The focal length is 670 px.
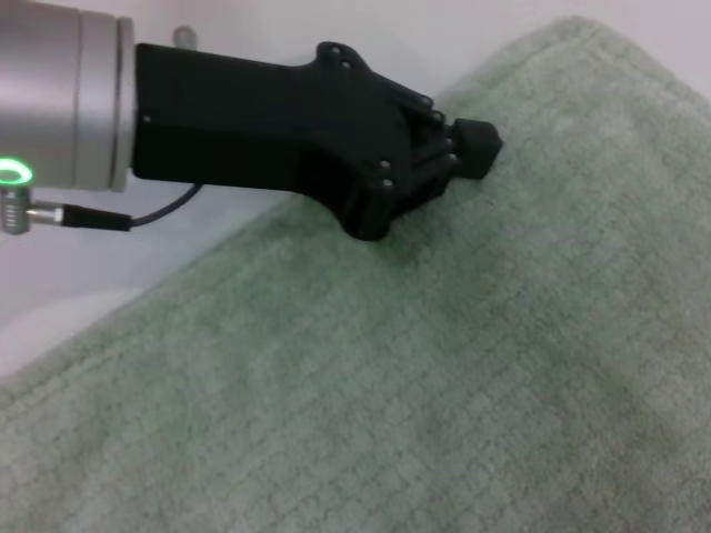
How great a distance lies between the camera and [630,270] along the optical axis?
251 millimetres

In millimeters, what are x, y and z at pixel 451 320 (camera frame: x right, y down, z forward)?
(33, 20, 252)

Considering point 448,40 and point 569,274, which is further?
point 448,40

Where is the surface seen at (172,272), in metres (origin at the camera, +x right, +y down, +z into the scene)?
(-0.081, 0.002, 0.286)

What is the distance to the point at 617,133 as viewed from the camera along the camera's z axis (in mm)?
279

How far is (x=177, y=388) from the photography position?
25.4 cm

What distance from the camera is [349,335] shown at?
0.836 ft

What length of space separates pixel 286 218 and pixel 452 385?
0.101m

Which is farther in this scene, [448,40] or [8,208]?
[448,40]

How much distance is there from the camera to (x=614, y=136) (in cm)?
27.8

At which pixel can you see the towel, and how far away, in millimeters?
(444, 379), 241 millimeters

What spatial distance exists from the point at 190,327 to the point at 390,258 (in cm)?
8.4

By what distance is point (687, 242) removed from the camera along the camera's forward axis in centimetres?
25.3

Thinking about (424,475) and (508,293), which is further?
(508,293)

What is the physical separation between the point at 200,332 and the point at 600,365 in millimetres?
149

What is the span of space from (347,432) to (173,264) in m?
0.109

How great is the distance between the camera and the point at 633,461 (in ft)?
0.717

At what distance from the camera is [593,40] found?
0.304 m
